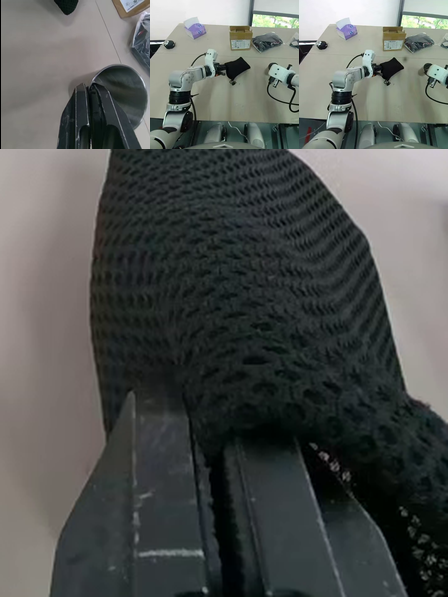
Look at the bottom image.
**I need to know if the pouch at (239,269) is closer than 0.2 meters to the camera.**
Yes

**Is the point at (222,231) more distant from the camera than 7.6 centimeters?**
Yes

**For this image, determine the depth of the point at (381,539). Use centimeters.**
6.7 centimeters, roughly.

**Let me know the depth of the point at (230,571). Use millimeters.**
The camera is 64 millimeters from the point at (230,571).

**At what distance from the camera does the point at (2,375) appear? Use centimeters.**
It's 15.2 centimeters away.

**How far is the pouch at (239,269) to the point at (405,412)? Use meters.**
They're about 0.036 meters apart.

